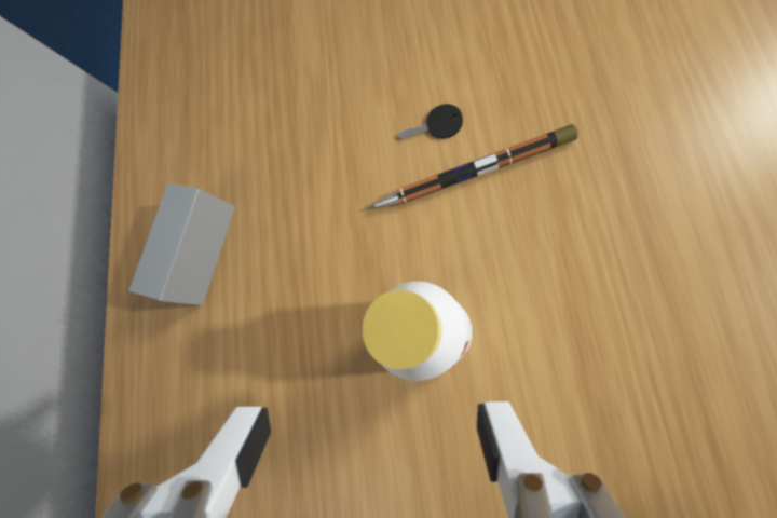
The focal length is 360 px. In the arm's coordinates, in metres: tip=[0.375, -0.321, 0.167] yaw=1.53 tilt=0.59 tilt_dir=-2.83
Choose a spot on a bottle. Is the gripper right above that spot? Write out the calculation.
Bottle: at (417, 330)
Going straight down, the gripper lands at: (427, 378)
Offset right in the picture: about 0.014 m (as if seen from straight overhead; perspective puts the point's pixel left of the landing spot)
Offset up in the picture: about 0.030 m
Picture right, in the arm's axes = (cos(yaw), sin(yaw)) = (cos(1.53), sin(1.53)) = (0.041, 0.999)
Picture up, in the arm's axes = (-sin(yaw), cos(yaw)) = (-0.999, 0.041)
Move = offset right * picture right + offset up * picture up = 0.014 * (0.041, 0.999) + 0.030 * (-0.999, 0.041) = (-0.029, 0.015) m
Goal = tip + move = (0.375, -0.321) + (-0.029, 0.015) = (0.346, -0.306) m
Length of the move = sqrt((-0.029)^2 + 0.015^2) = 0.033 m
Lined up (within 0.02 m)? 0.033 >= 0.02, so no
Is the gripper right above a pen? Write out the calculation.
Pen: at (480, 166)
Going straight down, the gripper lands at: (427, 378)
Offset right in the picture: about 0.042 m
Offset up in the picture: about 0.138 m
Picture right, in the arm's axes = (cos(yaw), sin(yaw)) = (cos(1.53), sin(1.53)) = (0.041, 0.999)
Picture up, in the arm's axes = (-sin(yaw), cos(yaw)) = (-0.999, 0.041)
Move = offset right * picture right + offset up * picture up = 0.042 * (0.041, 0.999) + 0.138 * (-0.999, 0.041) = (-0.136, 0.048) m
Goal = tip + move = (0.375, -0.321) + (-0.136, 0.048) = (0.239, -0.273) m
Length of the move = sqrt((-0.136)^2 + 0.048^2) = 0.144 m
Lined up (within 0.02 m)? 0.144 >= 0.02, so no
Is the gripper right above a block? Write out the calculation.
Block: at (182, 246)
Going straight down, the gripper lands at: (427, 378)
Offset right in the picture: about -0.164 m
Offset up in the picture: about 0.091 m
Picture right, in the arm's axes = (cos(yaw), sin(yaw)) = (cos(1.53), sin(1.53)) = (0.041, 0.999)
Picture up, in the arm's axes = (-sin(yaw), cos(yaw)) = (-0.999, 0.041)
Move = offset right * picture right + offset up * picture up = -0.164 * (0.041, 0.999) + 0.091 * (-0.999, 0.041) = (-0.098, -0.160) m
Goal = tip + move = (0.375, -0.321) + (-0.098, -0.160) = (0.277, -0.481) m
Length of the move = sqrt((-0.098)^2 + (-0.160)^2) = 0.188 m
Lined up (within 0.02 m)? 0.188 >= 0.02, so no
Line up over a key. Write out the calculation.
Key: at (438, 123)
Going straight down, the gripper lands at: (427, 378)
Offset right in the picture: about 0.015 m
Offset up in the picture: about 0.180 m
Picture right, in the arm's axes = (cos(yaw), sin(yaw)) = (cos(1.53), sin(1.53)) = (0.041, 0.999)
Picture up, in the arm's axes = (-sin(yaw), cos(yaw)) = (-0.999, 0.041)
Move = offset right * picture right + offset up * picture up = 0.015 * (0.041, 0.999) + 0.180 * (-0.999, 0.041) = (-0.179, 0.022) m
Goal = tip + move = (0.375, -0.321) + (-0.179, 0.022) = (0.196, -0.299) m
Length of the move = sqrt((-0.179)^2 + 0.022^2) = 0.180 m
Lined up before the move (within 0.02 m)? 0.180 >= 0.02, so no
